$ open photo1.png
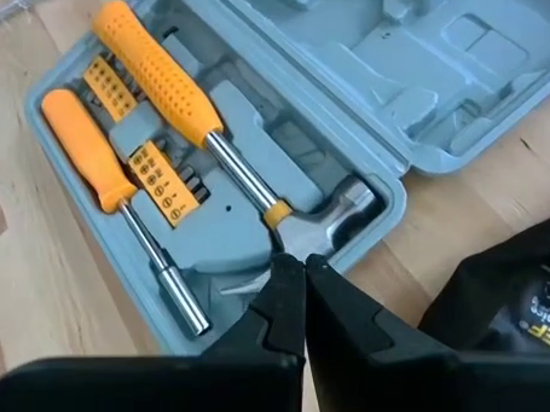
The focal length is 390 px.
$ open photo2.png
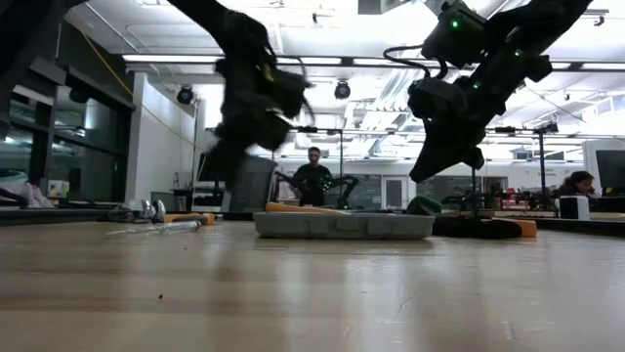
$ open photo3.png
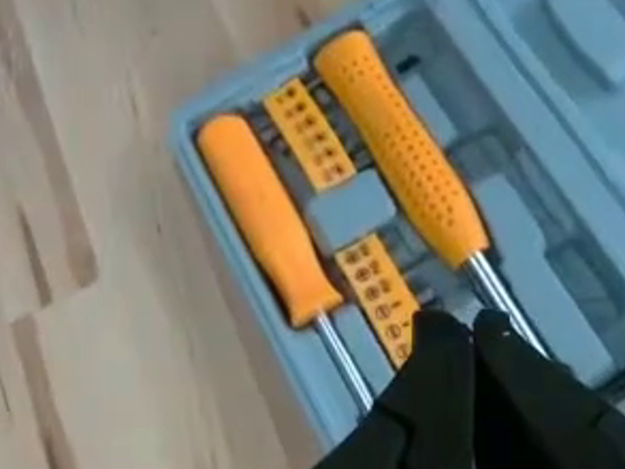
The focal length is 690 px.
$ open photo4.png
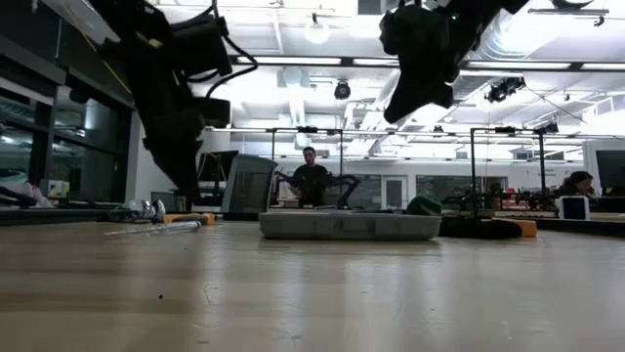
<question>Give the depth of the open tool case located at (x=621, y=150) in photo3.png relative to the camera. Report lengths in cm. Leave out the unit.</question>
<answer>23.5</answer>
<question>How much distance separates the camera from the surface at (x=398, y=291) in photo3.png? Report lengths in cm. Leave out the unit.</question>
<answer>23.8</answer>
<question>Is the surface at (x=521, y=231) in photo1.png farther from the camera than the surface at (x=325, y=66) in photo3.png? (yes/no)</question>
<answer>No.</answer>
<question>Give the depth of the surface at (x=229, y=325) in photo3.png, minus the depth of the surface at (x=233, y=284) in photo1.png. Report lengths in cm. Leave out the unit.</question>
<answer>9.7</answer>
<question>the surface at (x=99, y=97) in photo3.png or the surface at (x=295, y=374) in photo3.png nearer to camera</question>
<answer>surface at (x=295, y=374) in photo3.png</answer>
